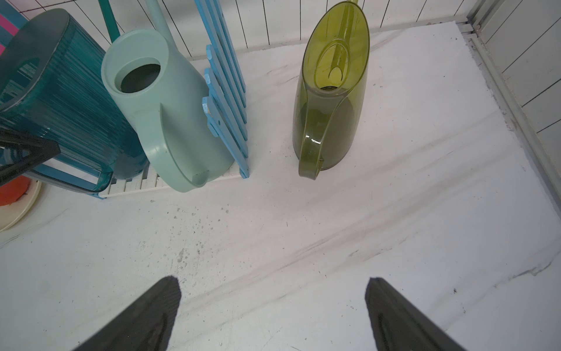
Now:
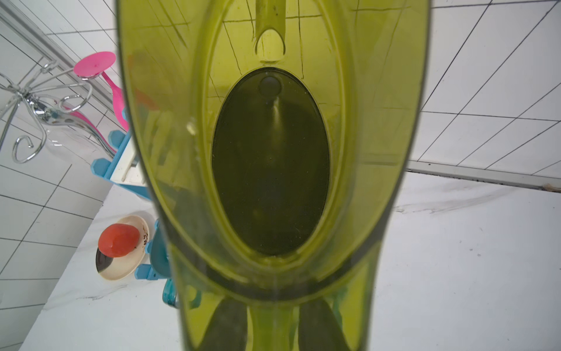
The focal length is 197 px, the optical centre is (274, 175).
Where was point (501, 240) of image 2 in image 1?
[395, 73]
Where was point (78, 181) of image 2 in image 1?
out of view
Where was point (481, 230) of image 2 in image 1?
[379, 70]
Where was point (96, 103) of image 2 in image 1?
out of view
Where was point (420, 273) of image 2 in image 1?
hidden
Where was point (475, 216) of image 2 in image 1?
[373, 62]
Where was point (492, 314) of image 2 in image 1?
[394, 128]
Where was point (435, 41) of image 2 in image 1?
out of view
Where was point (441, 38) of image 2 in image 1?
out of view
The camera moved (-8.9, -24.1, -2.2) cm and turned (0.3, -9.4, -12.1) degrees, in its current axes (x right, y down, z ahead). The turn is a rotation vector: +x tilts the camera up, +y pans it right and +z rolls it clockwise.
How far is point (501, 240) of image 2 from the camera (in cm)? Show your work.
Match in image 1: (395, 73)
Lens distortion: small, but non-square pixels can throw off triangulation
Depth by eye ≈ 36.7 cm
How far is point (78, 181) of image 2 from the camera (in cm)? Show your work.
Match in image 1: out of view, so can't triangulate
Depth by eye ≈ 53.4 cm
